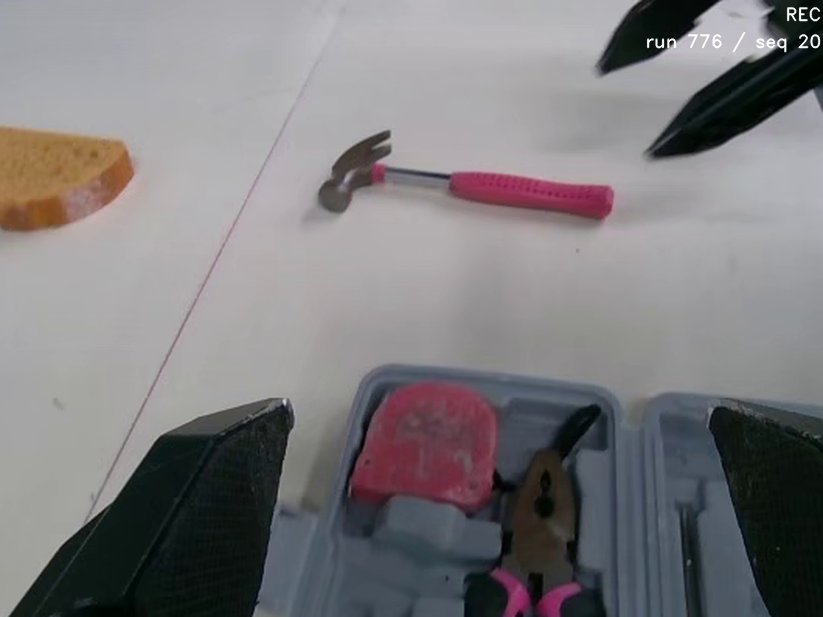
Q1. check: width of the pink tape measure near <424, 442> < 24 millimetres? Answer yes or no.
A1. No

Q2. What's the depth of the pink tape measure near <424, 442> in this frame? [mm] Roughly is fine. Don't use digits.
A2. Two hundred sixty-two millimetres

